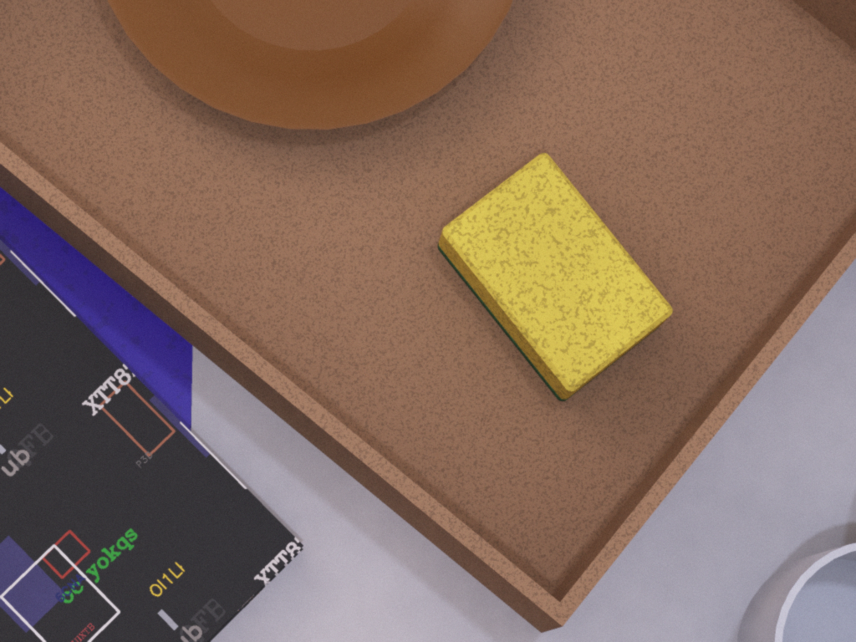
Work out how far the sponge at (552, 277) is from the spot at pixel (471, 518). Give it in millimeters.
The estimated distance from the spot at pixel (471, 518) to the sponge at (552, 277) is 110 mm.
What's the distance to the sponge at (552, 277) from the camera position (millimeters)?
The depth of the sponge at (552, 277) is 937 mm.
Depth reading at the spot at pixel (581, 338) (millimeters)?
Along the camera's viewing axis, the spot at pixel (581, 338) is 934 mm out.
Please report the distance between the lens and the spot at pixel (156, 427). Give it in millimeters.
The range from the camera to the spot at pixel (156, 427) is 931 mm.
